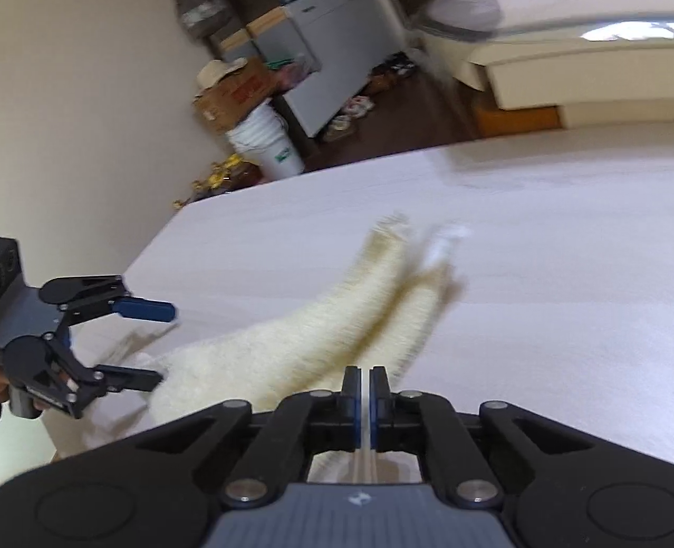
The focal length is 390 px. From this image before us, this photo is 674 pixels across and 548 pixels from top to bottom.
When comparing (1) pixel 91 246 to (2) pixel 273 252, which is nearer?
(2) pixel 273 252

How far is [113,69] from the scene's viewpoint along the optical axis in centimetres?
157.7

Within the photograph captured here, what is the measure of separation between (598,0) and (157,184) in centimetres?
200.0

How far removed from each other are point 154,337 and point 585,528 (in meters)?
0.389

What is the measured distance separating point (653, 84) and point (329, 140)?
7.373 ft

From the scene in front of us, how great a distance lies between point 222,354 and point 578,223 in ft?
0.808

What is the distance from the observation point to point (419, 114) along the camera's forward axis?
2.081 metres

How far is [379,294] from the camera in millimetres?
217

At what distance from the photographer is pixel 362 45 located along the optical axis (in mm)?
2566

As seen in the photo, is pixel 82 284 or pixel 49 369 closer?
pixel 49 369

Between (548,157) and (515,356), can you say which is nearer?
(515,356)

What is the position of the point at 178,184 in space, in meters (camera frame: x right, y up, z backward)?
(-0.847, 0.479, -1.938)

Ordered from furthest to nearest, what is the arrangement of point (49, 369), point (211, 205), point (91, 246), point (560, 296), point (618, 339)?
1. point (91, 246)
2. point (211, 205)
3. point (49, 369)
4. point (560, 296)
5. point (618, 339)

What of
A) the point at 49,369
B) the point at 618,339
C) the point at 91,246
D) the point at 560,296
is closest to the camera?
the point at 618,339

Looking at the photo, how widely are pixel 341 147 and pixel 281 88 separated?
502 mm

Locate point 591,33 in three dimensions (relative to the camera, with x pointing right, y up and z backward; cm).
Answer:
(17.3, 17.1, -19.2)

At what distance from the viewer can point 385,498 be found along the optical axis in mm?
51

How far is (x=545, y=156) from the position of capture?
0.848 feet

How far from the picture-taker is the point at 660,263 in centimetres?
15.2

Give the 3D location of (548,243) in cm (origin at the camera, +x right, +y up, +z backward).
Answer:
(12.2, 1.9, -20.3)

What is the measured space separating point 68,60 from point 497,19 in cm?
201.0

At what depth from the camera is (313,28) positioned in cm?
217.2

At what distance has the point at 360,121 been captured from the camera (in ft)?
7.816
